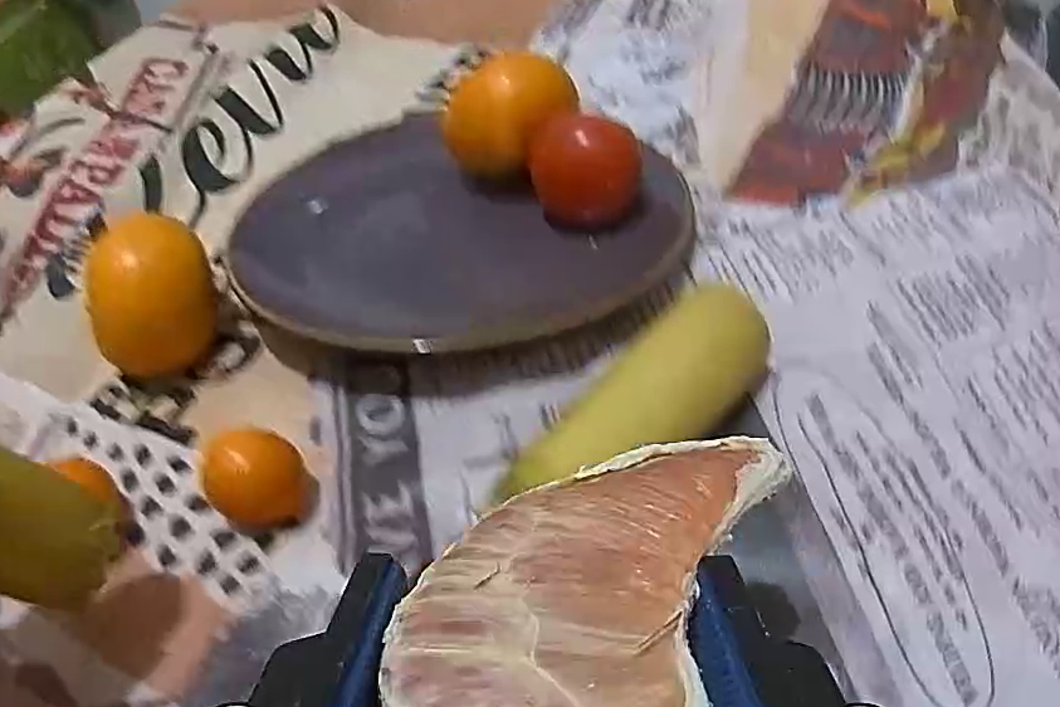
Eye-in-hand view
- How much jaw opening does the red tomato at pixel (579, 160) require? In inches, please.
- 1.8 in
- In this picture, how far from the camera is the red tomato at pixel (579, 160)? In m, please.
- 0.300 m
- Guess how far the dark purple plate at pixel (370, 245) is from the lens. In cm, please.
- 32.8 cm
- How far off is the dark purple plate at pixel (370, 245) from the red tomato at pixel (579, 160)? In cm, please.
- 9.7 cm
